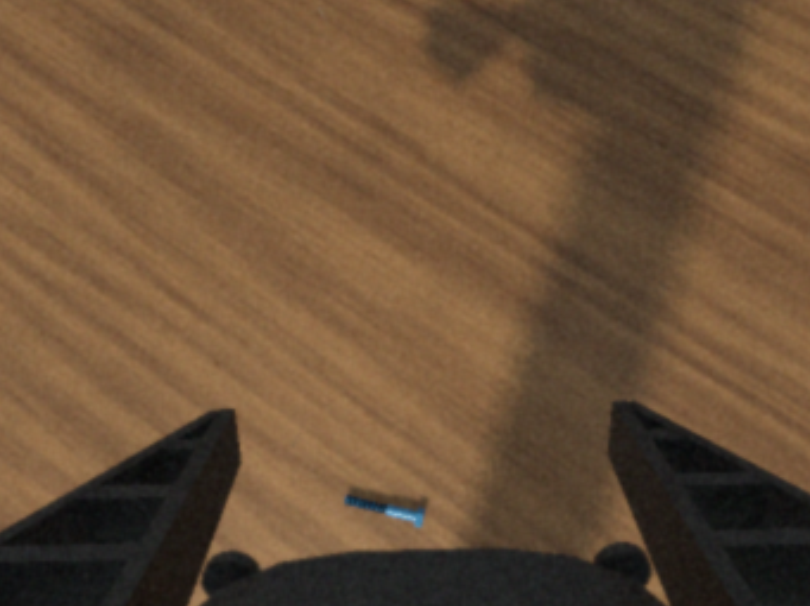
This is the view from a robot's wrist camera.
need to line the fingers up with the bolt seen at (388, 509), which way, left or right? Left.
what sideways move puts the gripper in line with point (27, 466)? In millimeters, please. 161 millimeters to the left.
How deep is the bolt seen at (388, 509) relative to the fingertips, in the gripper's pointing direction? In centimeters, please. 10.8 centimeters.
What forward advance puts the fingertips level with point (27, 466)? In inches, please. 5.2 inches.
